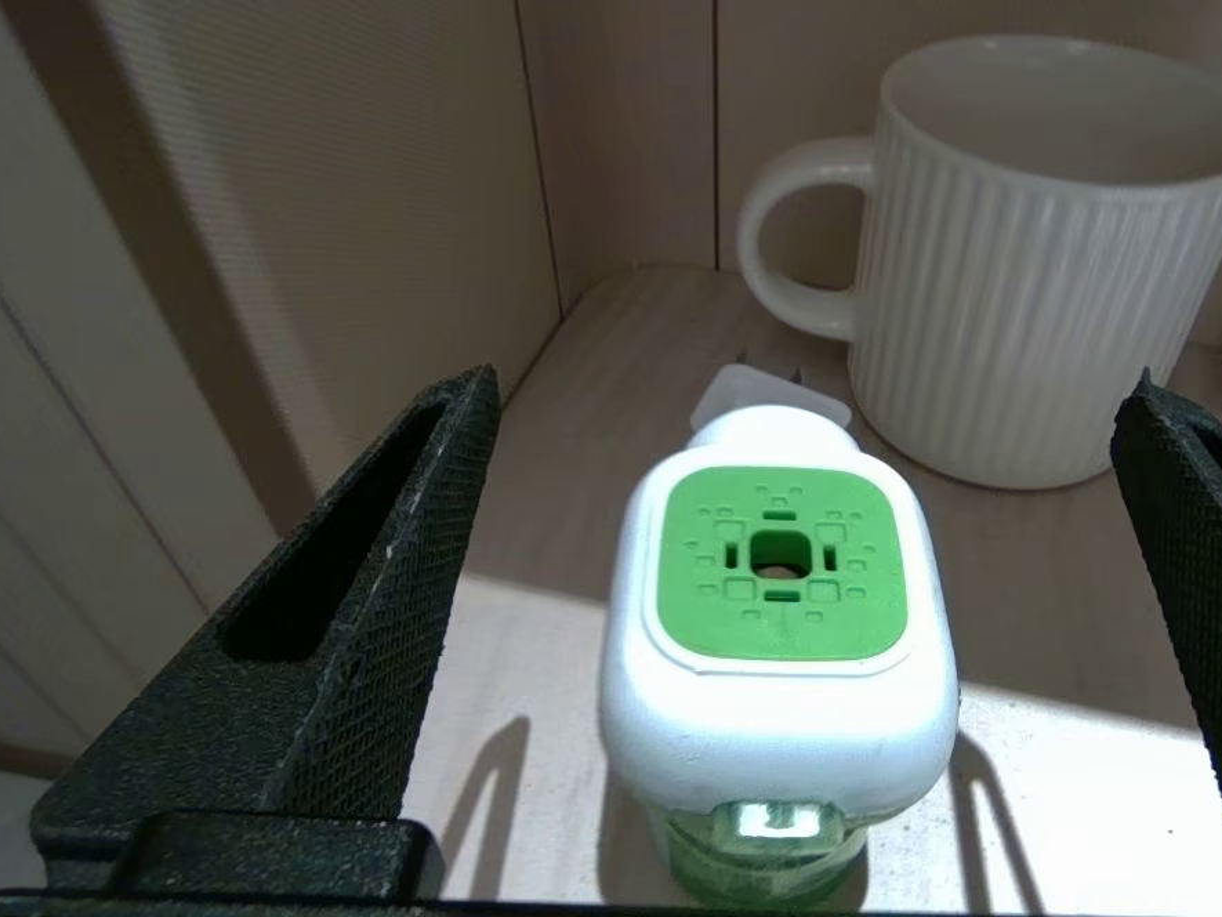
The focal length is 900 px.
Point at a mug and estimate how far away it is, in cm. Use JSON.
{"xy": [1025, 268], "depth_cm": 20.5}
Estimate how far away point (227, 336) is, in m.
0.17
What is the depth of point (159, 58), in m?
0.14
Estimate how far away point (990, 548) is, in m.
0.24
